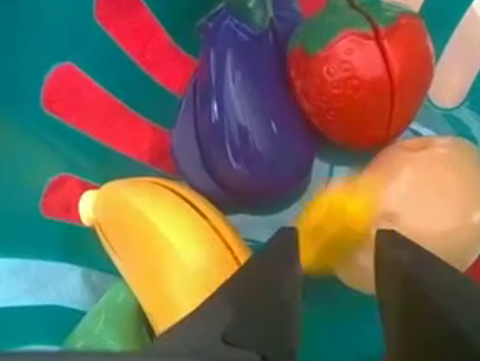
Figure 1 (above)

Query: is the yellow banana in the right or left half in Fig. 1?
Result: left
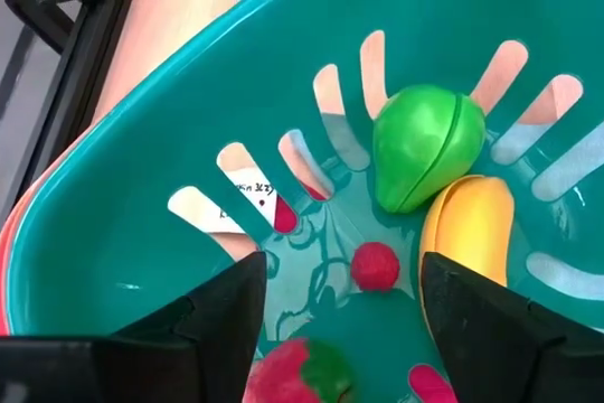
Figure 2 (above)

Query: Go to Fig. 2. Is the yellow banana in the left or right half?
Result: right
